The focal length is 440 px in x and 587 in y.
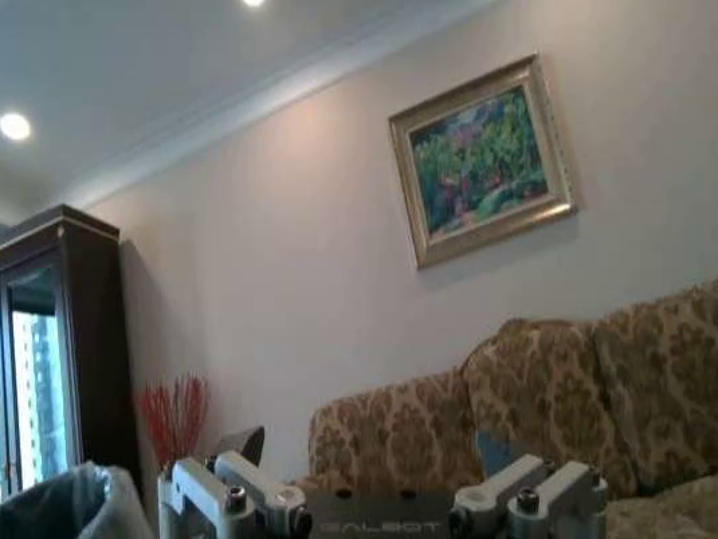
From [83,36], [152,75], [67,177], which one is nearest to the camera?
[83,36]

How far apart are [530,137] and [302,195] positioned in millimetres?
1214

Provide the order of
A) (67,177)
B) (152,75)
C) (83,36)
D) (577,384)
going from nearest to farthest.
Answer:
(577,384) → (83,36) → (152,75) → (67,177)

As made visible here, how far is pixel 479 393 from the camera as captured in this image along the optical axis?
1834 millimetres

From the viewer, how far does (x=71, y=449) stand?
6.934 ft

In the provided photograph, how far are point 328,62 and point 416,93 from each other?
540 mm

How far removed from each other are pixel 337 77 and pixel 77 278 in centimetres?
168.6

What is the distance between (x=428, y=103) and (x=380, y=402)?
1216 millimetres

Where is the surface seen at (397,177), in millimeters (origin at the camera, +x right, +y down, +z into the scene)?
(205, -366, 2358)

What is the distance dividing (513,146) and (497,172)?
122 millimetres

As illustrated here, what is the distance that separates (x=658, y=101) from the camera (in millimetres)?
2098

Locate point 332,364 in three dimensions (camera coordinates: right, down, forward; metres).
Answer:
(-0.143, 0.374, 2.289)

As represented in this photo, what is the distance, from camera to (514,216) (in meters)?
2.18

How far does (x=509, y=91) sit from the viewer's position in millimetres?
2263

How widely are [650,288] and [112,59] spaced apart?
2.75 m

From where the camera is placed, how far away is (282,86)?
2607mm

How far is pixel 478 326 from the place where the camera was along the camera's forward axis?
7.025 feet

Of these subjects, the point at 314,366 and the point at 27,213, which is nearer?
the point at 314,366

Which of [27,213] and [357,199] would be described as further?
[27,213]

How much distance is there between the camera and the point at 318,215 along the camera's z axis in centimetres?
244.1

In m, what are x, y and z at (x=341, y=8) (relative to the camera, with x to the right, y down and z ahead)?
(-0.096, -1.051, 2.390)

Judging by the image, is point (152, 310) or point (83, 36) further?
point (152, 310)

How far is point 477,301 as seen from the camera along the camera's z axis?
2.16 m
